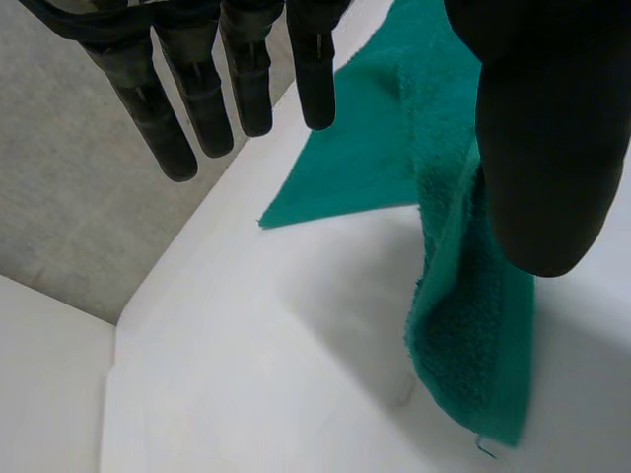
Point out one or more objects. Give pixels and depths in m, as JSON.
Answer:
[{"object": "cloth", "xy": [463, 326], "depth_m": 0.165}]

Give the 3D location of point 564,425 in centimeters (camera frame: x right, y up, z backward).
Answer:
(8.4, -6.3, -13.0)

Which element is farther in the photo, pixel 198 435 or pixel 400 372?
pixel 198 435

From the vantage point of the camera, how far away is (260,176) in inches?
20.01

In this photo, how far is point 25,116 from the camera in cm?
54.5

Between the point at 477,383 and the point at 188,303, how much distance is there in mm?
357

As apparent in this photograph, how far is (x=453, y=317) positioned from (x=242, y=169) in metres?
0.490

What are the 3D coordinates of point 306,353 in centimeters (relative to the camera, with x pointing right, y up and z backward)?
(-0.6, -7.1, -24.2)

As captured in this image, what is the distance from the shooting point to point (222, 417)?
26.9 centimetres

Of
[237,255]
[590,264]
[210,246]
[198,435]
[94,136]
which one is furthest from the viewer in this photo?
[94,136]

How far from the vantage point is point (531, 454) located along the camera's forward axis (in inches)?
5.17

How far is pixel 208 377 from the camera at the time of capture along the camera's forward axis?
0.313 metres

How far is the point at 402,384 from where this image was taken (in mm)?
181

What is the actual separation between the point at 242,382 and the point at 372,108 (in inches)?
10.47

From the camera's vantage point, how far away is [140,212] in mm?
643

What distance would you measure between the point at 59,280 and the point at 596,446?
70.6cm

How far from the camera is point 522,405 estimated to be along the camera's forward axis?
141 millimetres

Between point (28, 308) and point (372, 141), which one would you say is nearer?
point (372, 141)
